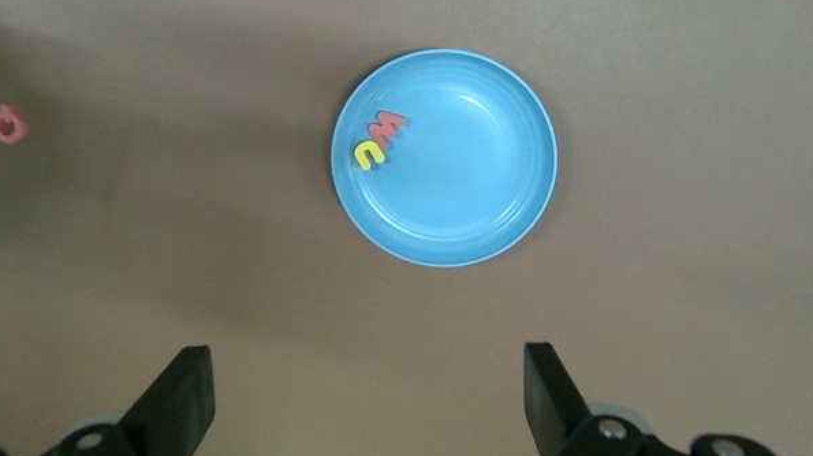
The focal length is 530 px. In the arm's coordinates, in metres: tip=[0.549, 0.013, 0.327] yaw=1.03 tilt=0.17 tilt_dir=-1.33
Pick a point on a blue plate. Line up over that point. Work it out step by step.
Blue plate: pixel (446, 142)
Going straight down, the gripper lands at: (432, 141)
Gap right in the image ≈ 0.012 m
Gap up in the image ≈ -0.001 m
Image right, in the arm's axes = (cos(yaw), sin(yaw)) = (cos(1.03), sin(1.03)) = (0.515, 0.857)
Image up, in the arm's axes = (-sin(yaw), cos(yaw)) = (-0.857, 0.515)
Move = gap right × image right + gap up × image up = 0.012 × (0.515, 0.857) + (-0.001) × (-0.857, 0.515) = (0.007, 0.010) m
Goal = tip + move = (0.549, 0.013) + (0.007, 0.010) = (0.556, 0.023) m
Distance to move = √(0.007² + 0.010²) = 0.012 m
Lined up already (within 0.02 m)? 0.012 < 0.02, so yes
